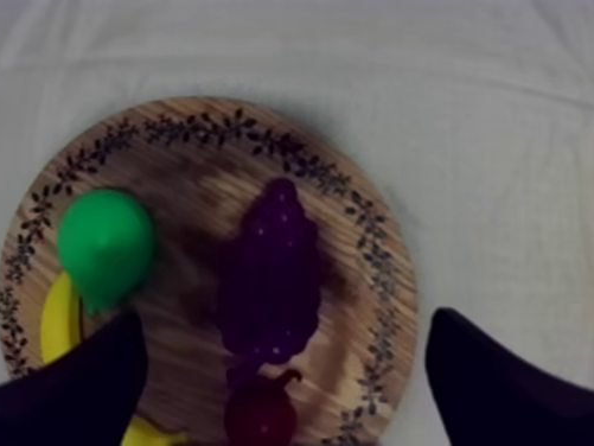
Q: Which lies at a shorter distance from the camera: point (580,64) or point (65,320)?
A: Point (65,320) is closer to the camera.
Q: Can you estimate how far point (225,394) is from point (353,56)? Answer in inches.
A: About 10.1 inches apart.
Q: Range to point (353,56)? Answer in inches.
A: Somewhere near 12.5 inches.
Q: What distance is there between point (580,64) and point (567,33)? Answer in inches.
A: ~1.2 inches
